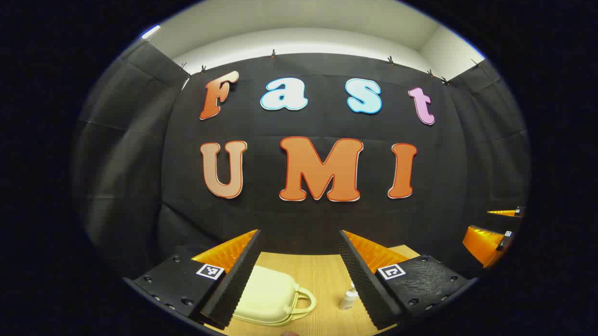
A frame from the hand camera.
- the spot at [345, 117] depth (from camera): 29.1 inches.
- the spot at [218, 76] depth value: 31.7 inches.
- the spot at [182, 110] camera depth: 32.0 inches.
- farther item, the spot at [355, 174] vs the spot at [182, 92]: The spot at [182, 92].
- measured depth of the spot at [189, 181]: 32.1 inches.
- depth at the spot at [227, 233]: 31.7 inches.
- dist the spot at [218, 76] to the spot at [227, 233]: 47.8 inches.
